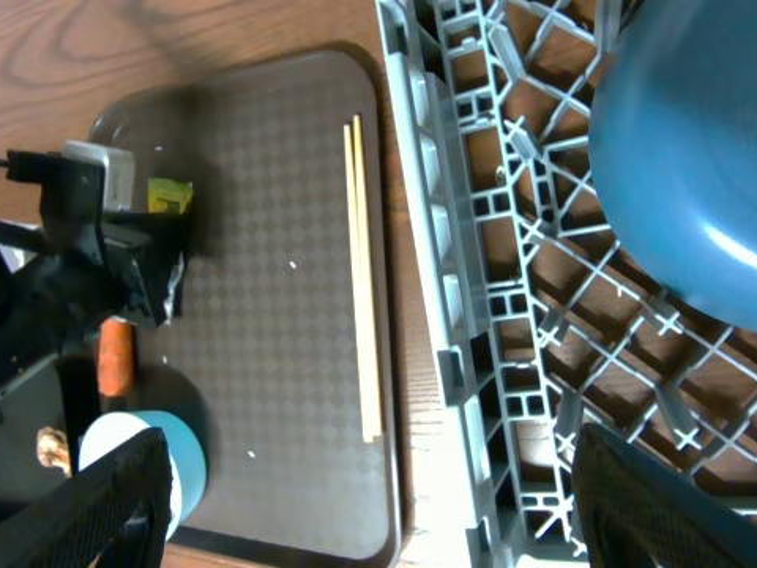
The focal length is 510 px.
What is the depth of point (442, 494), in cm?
37.7
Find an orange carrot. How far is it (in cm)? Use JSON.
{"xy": [114, 355], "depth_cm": 47.0}
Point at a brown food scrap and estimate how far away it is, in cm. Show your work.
Pixel: (51, 450)
Edge pixels: (53, 428), (53, 467)
Apparent size = 467 - 428 = 39 px
Physical size ~ 4.0 cm
Depth = focal length * physical size / apparent size = 510 * 4.0 / 39 = 52.3 cm
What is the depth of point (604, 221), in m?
0.316
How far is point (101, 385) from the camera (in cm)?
47.4
